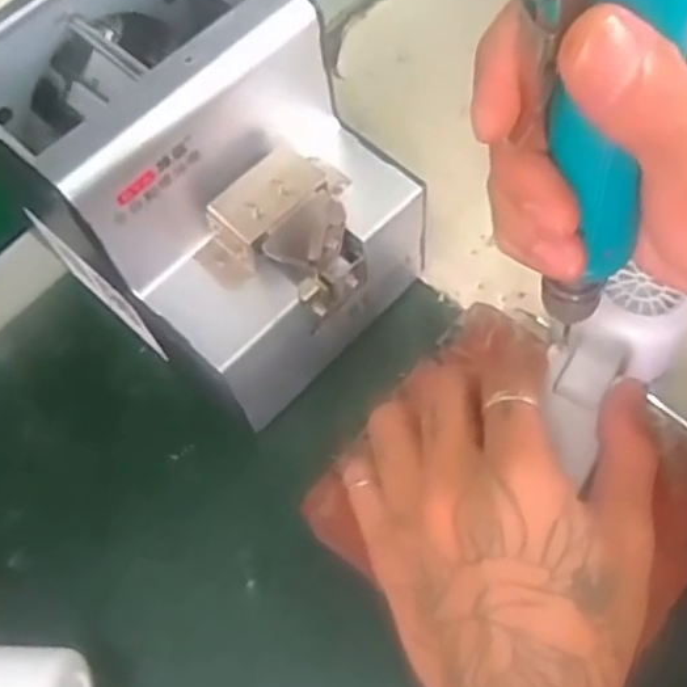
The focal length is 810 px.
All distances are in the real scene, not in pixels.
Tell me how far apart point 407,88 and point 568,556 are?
32.6 cm

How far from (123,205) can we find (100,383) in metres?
0.142

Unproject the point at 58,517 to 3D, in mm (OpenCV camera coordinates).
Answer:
(-136, 84, 393)

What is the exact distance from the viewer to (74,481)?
403mm

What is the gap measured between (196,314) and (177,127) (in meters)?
0.075

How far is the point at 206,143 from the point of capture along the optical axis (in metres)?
0.319

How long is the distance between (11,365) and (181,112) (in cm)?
18.4

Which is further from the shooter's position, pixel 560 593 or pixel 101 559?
pixel 101 559

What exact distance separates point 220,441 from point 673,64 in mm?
269

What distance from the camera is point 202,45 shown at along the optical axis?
30.9cm

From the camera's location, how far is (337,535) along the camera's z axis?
13.03 inches

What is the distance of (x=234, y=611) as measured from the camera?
36.0cm

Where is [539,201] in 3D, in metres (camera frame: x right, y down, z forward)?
(0.057, -0.041, 0.234)

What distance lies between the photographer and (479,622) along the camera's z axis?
0.259 metres

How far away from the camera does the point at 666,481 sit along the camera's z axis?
1.056 ft

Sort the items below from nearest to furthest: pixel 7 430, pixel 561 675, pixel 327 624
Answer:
pixel 561 675 → pixel 327 624 → pixel 7 430

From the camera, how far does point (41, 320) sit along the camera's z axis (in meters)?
0.424

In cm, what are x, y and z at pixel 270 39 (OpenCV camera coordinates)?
(-2.7, -11.5, 31.6)

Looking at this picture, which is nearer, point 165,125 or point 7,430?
point 165,125

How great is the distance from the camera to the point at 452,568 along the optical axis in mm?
264

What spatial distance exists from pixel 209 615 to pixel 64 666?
0.202ft

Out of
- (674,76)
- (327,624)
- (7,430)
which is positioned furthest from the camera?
(7,430)

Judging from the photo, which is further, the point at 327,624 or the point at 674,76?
the point at 327,624
